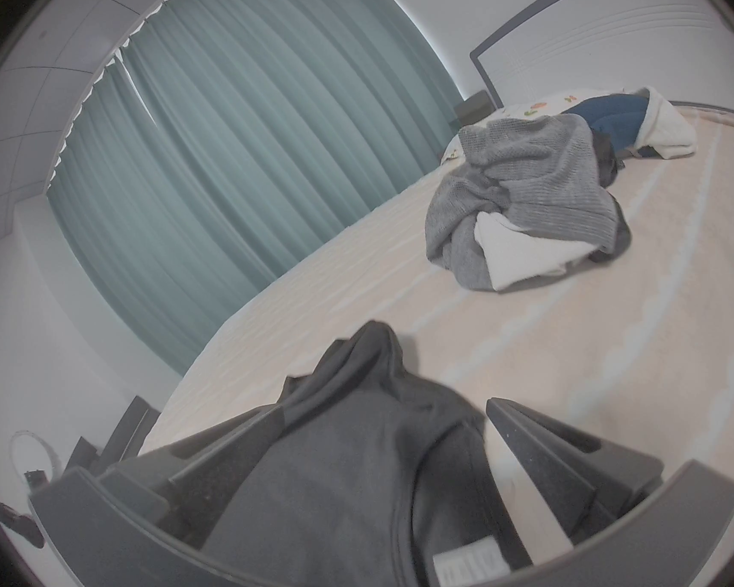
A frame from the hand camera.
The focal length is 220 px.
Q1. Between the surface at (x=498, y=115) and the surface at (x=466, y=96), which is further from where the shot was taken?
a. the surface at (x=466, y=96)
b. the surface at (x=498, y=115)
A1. a. the surface at (x=466, y=96)

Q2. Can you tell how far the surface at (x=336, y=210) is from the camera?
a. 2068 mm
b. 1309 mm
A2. b. 1309 mm

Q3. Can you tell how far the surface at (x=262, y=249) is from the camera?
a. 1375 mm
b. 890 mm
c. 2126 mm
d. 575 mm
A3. a. 1375 mm

